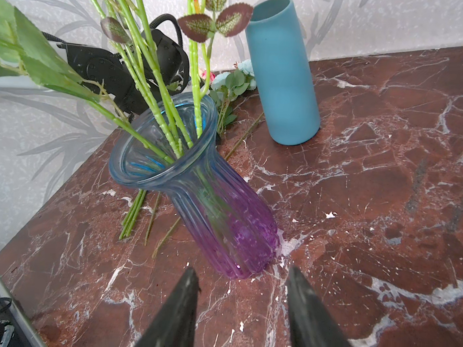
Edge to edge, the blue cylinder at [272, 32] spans 0.083m.
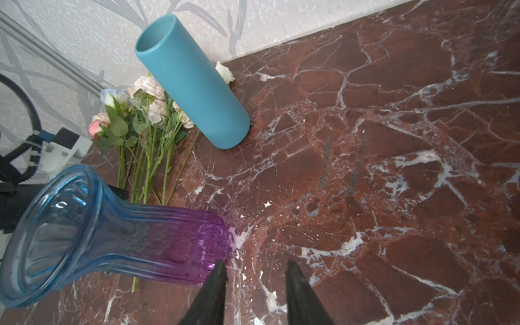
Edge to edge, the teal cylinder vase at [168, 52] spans 0.078m.
